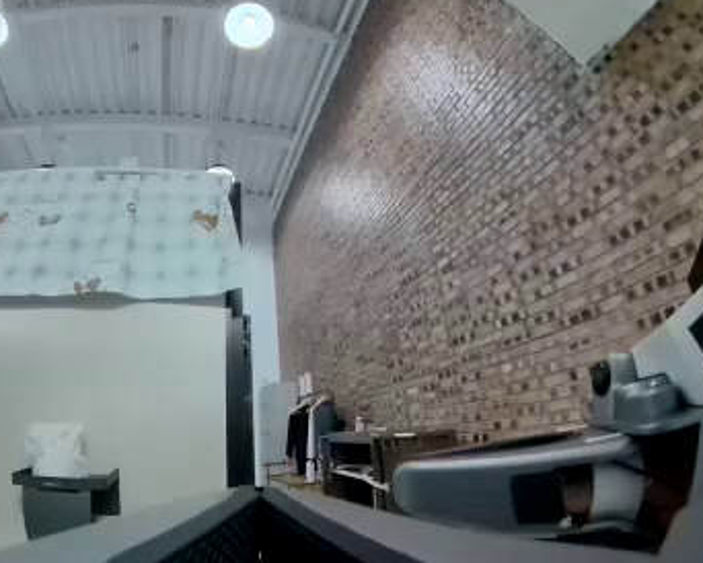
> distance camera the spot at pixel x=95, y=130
About 3.58 metres.
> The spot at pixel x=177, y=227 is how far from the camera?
About 0.68 metres.
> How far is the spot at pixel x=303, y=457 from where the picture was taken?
About 2.57 metres.
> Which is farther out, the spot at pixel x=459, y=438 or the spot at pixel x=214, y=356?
The spot at pixel x=459, y=438.
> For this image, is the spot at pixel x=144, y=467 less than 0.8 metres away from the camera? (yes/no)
Yes.
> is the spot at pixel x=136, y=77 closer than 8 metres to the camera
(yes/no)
Yes.
